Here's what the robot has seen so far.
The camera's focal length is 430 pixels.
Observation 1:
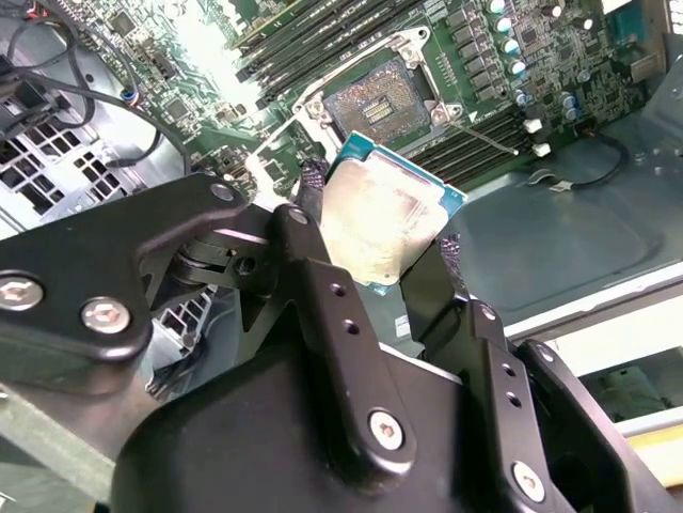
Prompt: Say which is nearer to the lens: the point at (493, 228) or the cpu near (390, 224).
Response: the cpu near (390, 224)

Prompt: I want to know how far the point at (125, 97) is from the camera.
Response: 0.285 meters

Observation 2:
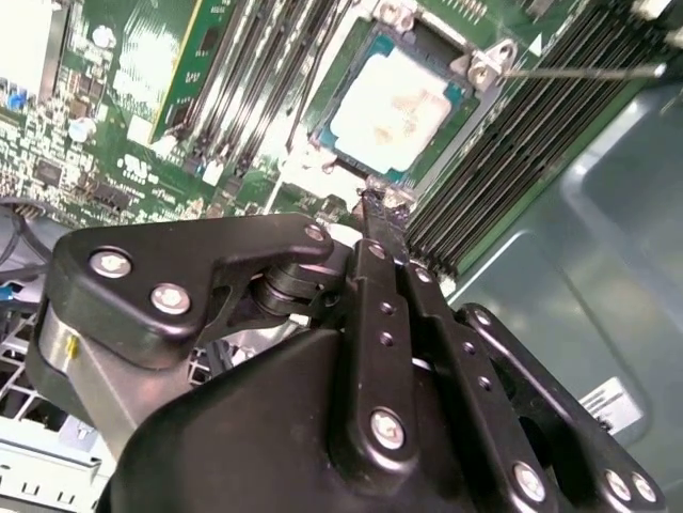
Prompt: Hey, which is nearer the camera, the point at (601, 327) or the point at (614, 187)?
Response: the point at (601, 327)

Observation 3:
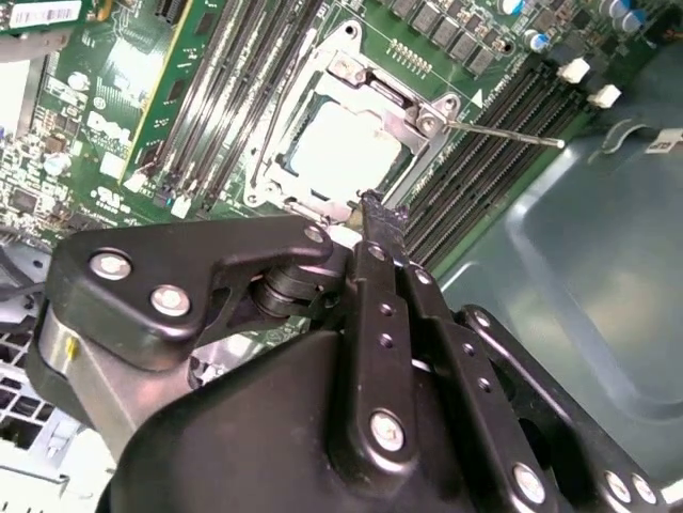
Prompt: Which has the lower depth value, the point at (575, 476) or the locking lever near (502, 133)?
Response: the point at (575, 476)

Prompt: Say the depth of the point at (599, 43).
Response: 0.183 meters

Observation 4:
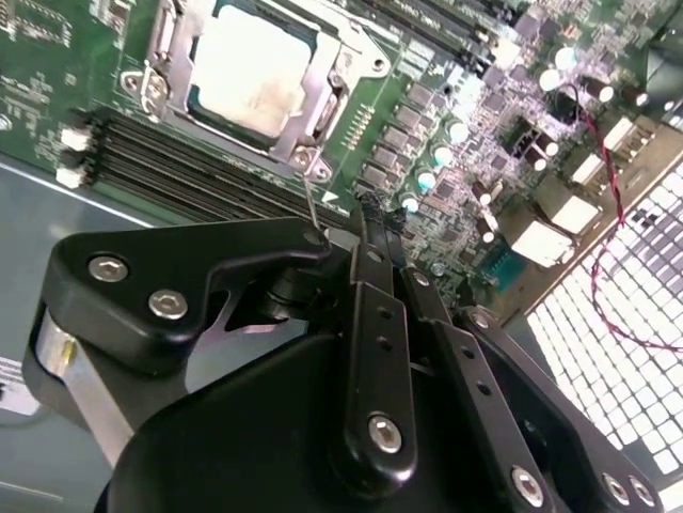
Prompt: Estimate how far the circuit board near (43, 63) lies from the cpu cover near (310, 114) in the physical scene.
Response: 0.119 meters

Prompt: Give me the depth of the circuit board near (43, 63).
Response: 0.183 meters

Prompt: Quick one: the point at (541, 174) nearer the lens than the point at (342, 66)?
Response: no

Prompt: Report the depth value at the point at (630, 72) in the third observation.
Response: 0.190 meters

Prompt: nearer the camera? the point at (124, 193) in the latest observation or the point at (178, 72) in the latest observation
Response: the point at (178, 72) in the latest observation

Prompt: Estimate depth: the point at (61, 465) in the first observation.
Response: 0.059 meters

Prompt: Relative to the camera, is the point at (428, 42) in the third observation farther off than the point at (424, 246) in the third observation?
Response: no

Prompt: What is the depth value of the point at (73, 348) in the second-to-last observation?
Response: 0.071 meters

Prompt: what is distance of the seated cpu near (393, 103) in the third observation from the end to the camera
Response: 0.184 meters

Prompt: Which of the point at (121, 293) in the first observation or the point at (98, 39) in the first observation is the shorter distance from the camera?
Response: the point at (121, 293) in the first observation

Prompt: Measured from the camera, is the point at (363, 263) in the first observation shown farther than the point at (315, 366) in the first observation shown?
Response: yes

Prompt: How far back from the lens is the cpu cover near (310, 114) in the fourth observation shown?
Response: 0.186 meters

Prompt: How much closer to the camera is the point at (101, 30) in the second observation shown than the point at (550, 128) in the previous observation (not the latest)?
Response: 0.027 meters

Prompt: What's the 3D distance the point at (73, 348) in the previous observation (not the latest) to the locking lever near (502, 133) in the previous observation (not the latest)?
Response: 0.152 meters

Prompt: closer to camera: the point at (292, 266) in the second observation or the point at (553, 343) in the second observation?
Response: the point at (292, 266) in the second observation

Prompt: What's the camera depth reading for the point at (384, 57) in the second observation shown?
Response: 0.173 meters

